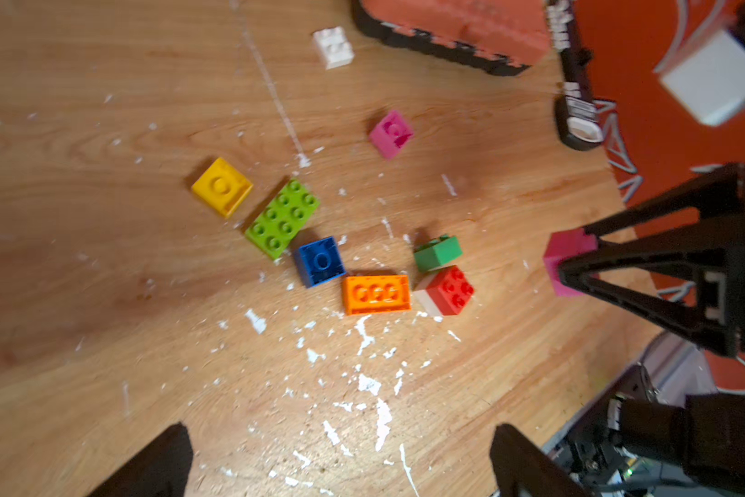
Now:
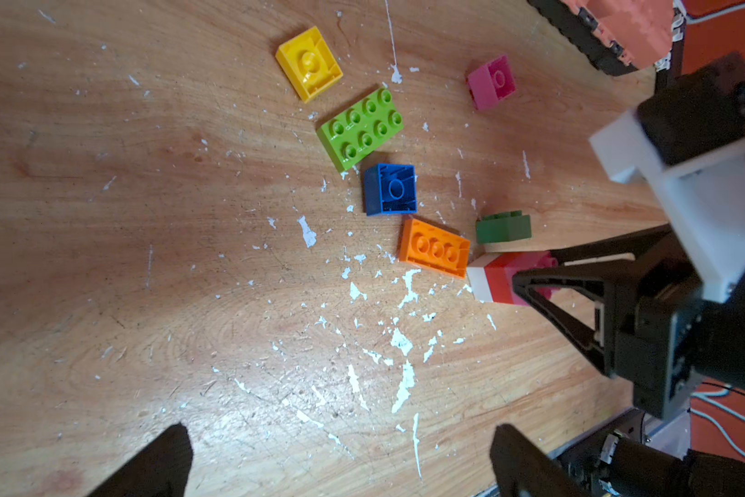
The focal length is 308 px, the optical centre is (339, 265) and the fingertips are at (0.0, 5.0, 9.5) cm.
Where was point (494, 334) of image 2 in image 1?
[460, 345]
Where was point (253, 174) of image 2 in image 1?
[197, 291]
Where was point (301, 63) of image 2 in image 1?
[214, 189]
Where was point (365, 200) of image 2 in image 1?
[301, 275]
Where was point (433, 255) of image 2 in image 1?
[376, 300]
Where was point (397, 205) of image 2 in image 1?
[327, 274]
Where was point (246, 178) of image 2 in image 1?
[192, 297]
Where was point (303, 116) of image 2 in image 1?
[229, 227]
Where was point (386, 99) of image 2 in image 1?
[297, 188]
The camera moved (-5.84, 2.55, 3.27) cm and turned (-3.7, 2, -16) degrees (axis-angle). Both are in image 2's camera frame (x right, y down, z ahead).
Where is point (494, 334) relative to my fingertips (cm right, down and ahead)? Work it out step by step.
Match in image 1: (460, 345)
Lens distortion: small
With the camera's turn undone = (460, 345) rotated by (3.7, -2, 16) degrees = (423, 351)
Shift in x = 423 - 494 = -71 px
Pixels from centre = 423 - 339 = 84 px
Depth = (focal length × move right - pixels from centre × move ahead) / shift = (308 × (-5.84) - 84 × 3.27) / (-71) = (-1798.72 - 274.68) / (-71) = -2073.4 / (-71) = 29.2 cm
Right of the camera ≈ 14.7 cm
Down from the camera ≈ 6.1 cm
Offset = (right, down, depth) - fingertips = (14.7, 6.1, 29.2) - (0.0, 5.0, 9.5) = (14.7, 1.1, 19.7) cm
If I closed now, would that point be between the fingertips? no
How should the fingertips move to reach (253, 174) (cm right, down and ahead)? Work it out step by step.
Match in image 1: (197, 291)
Lens distortion: small
With the camera's turn undone = (197, 291) rotated by (3.7, -2, 16) degrees = (185, 229)
Shift in x = 185 - 253 = -68 px
Pixels from centre = 185 - 339 = -154 px
Depth = (focal length × move right - pixels from centre × move ahead) / shift = (308 × (-5.84) - (-154) × 3.27) / (-68) = (-1798.72 - (-503.58)) / (-68) = -1295.14 / (-68) = 19.0 cm
Right of the camera ≈ -5.3 cm
Down from the camera ≈ -5.3 cm
Offset = (right, down, depth) - fingertips = (-5.3, -5.3, 19.0) - (0.0, 5.0, 9.5) = (-5.3, -10.3, 9.5) cm
If I closed now, would that point be between the fingertips? no
